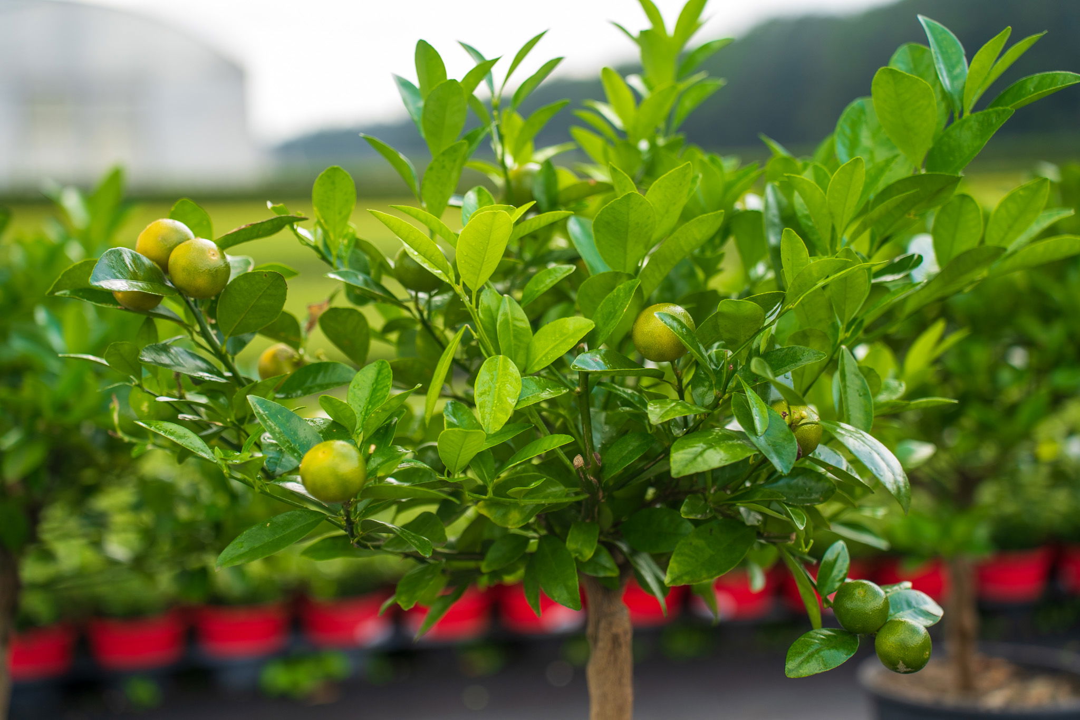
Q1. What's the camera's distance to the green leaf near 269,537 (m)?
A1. 0.536 metres

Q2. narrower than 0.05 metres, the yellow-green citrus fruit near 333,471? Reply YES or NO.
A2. YES

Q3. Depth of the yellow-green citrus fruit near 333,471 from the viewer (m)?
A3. 0.490 metres

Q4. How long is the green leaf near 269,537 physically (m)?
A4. 0.063 metres

